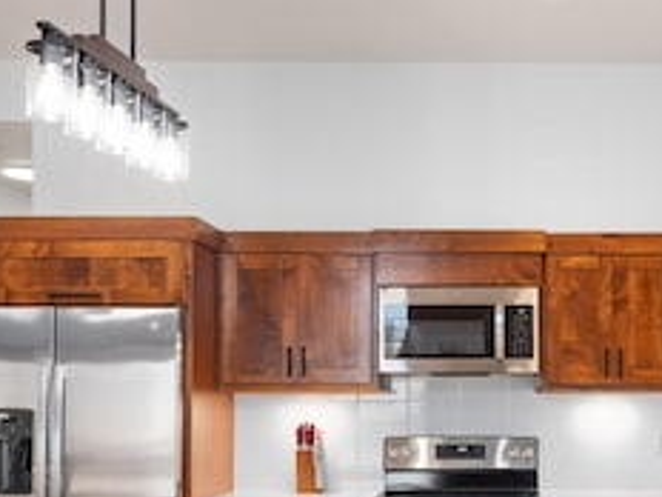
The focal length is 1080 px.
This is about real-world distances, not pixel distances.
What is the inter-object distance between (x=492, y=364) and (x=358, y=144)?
4.33 ft

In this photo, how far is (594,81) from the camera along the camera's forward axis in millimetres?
5334

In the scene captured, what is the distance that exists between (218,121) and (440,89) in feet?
3.62

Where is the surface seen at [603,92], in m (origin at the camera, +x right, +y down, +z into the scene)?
(1.35, -0.77, 5.32)

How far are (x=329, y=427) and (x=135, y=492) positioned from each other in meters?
1.00

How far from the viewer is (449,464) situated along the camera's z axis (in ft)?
16.9

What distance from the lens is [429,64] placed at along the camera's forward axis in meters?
5.48

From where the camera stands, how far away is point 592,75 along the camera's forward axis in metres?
5.34

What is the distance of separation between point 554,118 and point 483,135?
36 centimetres

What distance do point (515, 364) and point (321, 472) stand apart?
1.11 m

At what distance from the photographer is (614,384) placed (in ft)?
15.9

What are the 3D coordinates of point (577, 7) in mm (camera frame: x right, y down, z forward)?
(1027, -996, 4510)

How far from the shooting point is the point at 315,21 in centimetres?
492

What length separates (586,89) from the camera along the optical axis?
210 inches

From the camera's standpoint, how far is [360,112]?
18.1 ft

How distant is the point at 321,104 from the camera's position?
219 inches

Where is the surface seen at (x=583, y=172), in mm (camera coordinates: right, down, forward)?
(1248, -379, 5296)

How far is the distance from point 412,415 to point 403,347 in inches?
18.4
